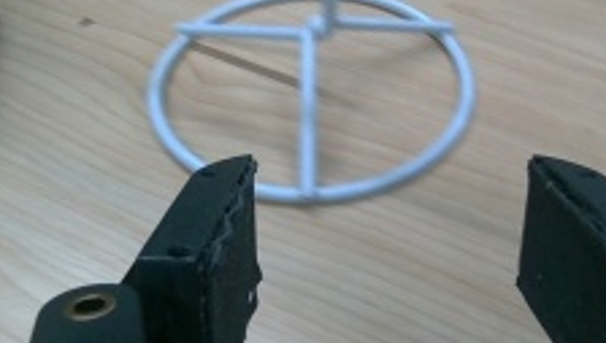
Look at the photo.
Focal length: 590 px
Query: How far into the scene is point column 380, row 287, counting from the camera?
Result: 18.4 cm
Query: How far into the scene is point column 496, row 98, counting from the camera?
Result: 23.9 cm
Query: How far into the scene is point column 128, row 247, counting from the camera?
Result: 20.1 cm
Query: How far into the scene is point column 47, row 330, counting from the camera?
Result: 6.5 cm
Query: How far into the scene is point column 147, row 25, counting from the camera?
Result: 28.9 cm
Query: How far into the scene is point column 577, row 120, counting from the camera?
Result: 22.9 cm
